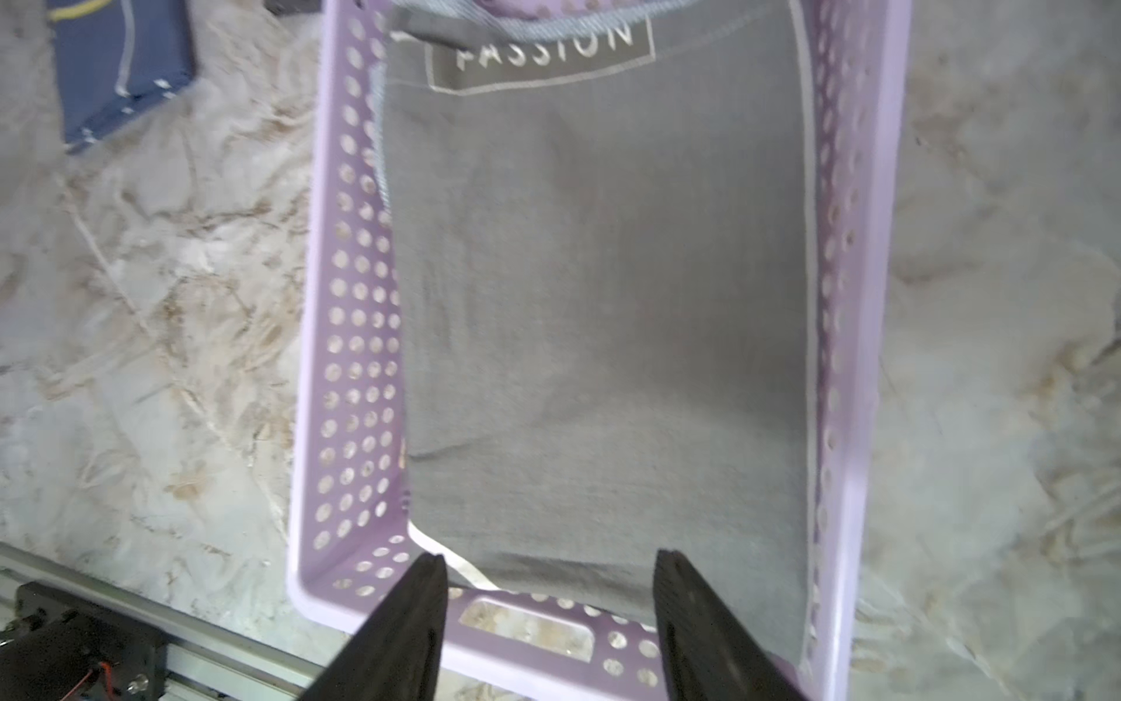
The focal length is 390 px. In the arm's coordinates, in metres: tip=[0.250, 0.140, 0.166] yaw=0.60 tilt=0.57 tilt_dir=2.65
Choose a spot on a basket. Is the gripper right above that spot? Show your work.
Basket: pixel (348, 521)
Going straight down, the gripper lands at: (611, 474)
Gap right in the image ~ -0.153 m
Gap up in the image ~ -0.039 m
Image right, in the arm's axes = (cos(yaw), sin(yaw)) = (cos(0.60), sin(0.60)) = (0.825, 0.565)
Image up, in the arm's axes = (-sin(yaw), cos(yaw)) = (-0.565, 0.825)
Move = gap right * image right + gap up * image up = -0.153 * (0.825, 0.565) + (-0.039) * (-0.565, 0.825) = (-0.104, -0.119) m
Goal = tip + move = (0.250, 0.140) + (-0.104, -0.119) = (0.146, 0.021) m
Distance to move = sqrt((-0.104)**2 + (-0.119)**2) = 0.158 m
Lined up (within 0.02 m)? 0.158 >= 0.02, so no
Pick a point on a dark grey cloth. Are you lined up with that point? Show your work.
Dark grey cloth: pixel (601, 210)
Going straight down, the gripper lands at: (611, 474)
Gap right in the image ~ -0.003 m
Gap up in the image ~ 0.114 m
Image right, in the arm's axes = (cos(yaw), sin(yaw)) = (cos(0.60), sin(0.60)) = (0.825, 0.565)
Image up, in the arm's axes = (-sin(yaw), cos(yaw)) = (-0.565, 0.825)
Move = gap right * image right + gap up * image up = -0.003 * (0.825, 0.565) + 0.114 * (-0.565, 0.825) = (-0.067, 0.092) m
Goal = tip + move = (0.250, 0.140) + (-0.067, 0.092) = (0.183, 0.232) m
Distance to move = sqrt((-0.067)**2 + 0.092**2) = 0.114 m
Lined up (within 0.02 m)? 0.114 >= 0.02, so no
